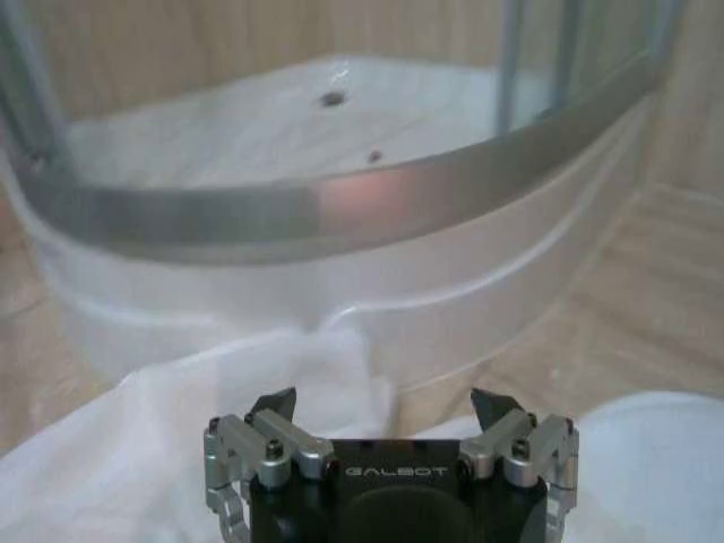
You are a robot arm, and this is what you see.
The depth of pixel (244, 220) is 303 mm.
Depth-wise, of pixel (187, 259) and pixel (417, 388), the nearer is pixel (187, 259).
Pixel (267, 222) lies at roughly 302 mm from the camera.
